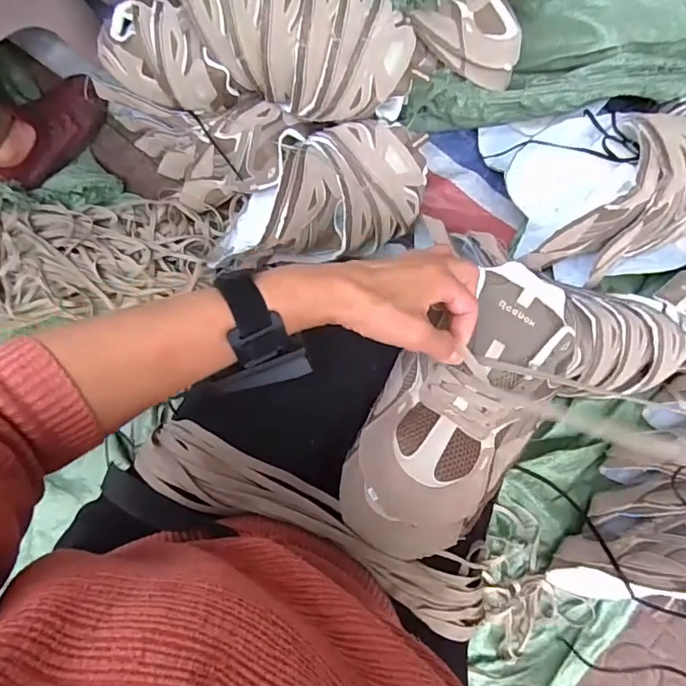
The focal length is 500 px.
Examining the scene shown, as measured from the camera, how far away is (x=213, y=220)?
31.04 inches

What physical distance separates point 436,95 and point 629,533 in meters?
0.674

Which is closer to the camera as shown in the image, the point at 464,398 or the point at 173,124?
the point at 464,398

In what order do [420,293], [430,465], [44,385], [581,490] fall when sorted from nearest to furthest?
[44,385] → [420,293] → [430,465] → [581,490]

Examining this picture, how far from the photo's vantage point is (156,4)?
0.600 metres

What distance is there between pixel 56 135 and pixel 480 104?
2.156 feet

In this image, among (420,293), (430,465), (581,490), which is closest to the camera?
(420,293)

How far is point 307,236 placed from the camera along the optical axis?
0.646 m

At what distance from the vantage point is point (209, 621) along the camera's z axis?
0.191 m

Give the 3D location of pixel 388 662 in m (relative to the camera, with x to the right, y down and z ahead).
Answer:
(0.022, 0.154, 0.242)

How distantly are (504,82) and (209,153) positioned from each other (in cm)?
43.0

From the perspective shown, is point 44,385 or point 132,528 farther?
point 132,528

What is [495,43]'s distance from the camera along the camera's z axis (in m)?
0.647

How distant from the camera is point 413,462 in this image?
371 mm

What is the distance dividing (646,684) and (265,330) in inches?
32.97

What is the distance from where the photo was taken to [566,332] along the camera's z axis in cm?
40.4

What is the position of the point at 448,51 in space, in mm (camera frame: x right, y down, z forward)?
(142, -394, 661)

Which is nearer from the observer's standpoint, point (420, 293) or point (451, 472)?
point (420, 293)

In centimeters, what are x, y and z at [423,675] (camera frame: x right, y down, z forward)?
(3.8, 15.8, 23.8)

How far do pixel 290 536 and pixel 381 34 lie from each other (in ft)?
1.818

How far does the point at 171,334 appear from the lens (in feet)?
0.916

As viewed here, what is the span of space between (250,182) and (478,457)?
0.525 meters

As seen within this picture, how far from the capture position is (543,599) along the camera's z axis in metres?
0.751
